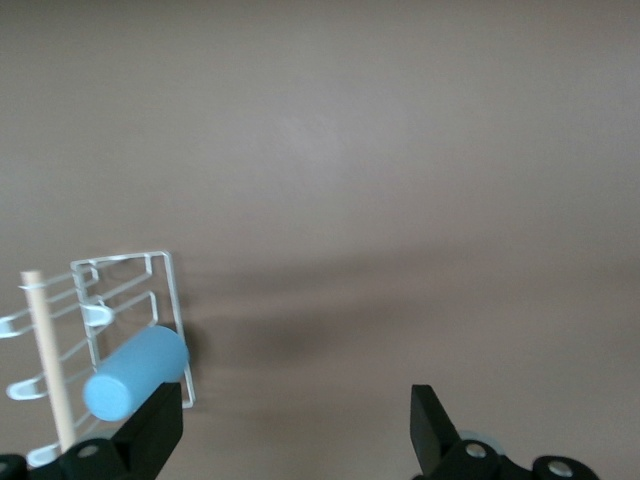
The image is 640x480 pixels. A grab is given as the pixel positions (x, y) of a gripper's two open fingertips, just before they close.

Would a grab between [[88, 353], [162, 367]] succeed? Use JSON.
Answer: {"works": false, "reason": "slips"}

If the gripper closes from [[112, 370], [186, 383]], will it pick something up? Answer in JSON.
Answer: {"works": false, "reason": "finger_hits_object"}

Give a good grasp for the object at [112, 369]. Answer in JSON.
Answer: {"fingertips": [[87, 374], [161, 387]]}

